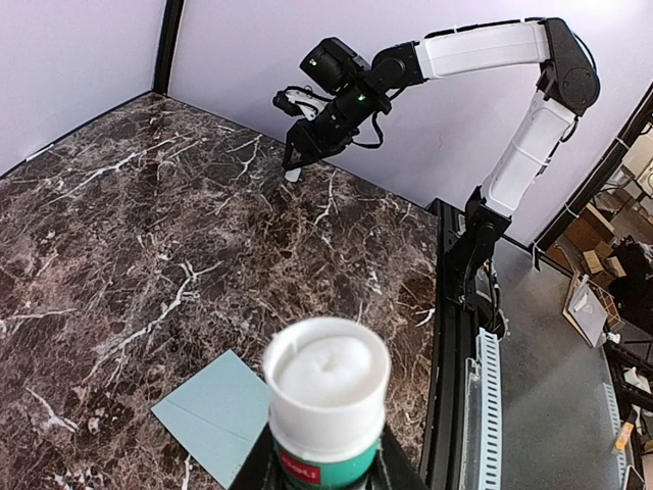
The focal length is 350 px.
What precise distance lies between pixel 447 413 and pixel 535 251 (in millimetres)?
549

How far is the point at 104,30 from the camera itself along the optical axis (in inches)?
19.18

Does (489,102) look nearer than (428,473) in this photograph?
No

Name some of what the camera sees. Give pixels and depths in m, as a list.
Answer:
- glue stick (328, 382): 0.054 m

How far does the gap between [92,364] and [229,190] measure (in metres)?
0.341

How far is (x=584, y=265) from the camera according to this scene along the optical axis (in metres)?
2.678

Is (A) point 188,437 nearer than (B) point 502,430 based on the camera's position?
Yes

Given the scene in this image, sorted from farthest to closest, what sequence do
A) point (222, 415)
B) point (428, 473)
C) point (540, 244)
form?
1. point (540, 244)
2. point (428, 473)
3. point (222, 415)

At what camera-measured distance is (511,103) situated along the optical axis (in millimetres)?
582

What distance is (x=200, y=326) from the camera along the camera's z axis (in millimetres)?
369

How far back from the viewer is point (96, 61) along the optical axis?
1.690 ft

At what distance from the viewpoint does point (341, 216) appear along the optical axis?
1.956ft

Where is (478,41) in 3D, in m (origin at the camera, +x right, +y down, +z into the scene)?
(0.204, -0.262, 0.363)

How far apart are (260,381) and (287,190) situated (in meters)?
0.346

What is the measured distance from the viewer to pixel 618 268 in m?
2.503

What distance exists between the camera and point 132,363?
31.0 centimetres

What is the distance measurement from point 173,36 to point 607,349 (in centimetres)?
124.8

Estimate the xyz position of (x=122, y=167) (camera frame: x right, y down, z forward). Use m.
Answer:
(-0.316, -0.128, 0.499)
